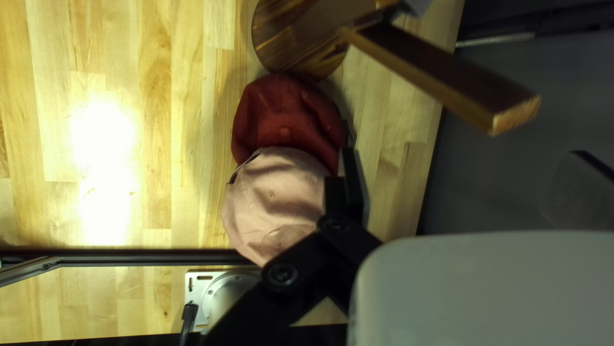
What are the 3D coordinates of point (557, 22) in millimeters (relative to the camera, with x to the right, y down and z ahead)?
(312, -192, 420)

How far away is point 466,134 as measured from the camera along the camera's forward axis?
588 mm

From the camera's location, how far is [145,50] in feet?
1.678

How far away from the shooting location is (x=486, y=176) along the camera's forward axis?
0.546 meters

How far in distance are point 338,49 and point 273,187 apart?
10.14 inches

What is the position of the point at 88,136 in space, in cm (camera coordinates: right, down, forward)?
(-34.1, -6.2, 52.9)

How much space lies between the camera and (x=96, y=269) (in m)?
0.590

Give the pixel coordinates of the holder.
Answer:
(297,38)

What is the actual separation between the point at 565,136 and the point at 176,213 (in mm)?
586

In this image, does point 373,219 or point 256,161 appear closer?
point 256,161

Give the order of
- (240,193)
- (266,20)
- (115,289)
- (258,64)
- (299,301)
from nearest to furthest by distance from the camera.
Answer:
(299,301) → (240,193) → (266,20) → (258,64) → (115,289)

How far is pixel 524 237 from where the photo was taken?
0.076 meters

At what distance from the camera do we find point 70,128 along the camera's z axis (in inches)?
20.48

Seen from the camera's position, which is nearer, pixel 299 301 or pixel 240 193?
pixel 299 301

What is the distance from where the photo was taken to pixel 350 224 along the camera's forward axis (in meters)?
0.102

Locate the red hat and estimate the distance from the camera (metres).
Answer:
(286, 115), 0.459 metres

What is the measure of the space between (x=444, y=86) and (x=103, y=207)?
561 millimetres

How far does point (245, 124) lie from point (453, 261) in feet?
1.475

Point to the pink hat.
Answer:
(273, 201)

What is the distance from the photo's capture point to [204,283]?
630 millimetres
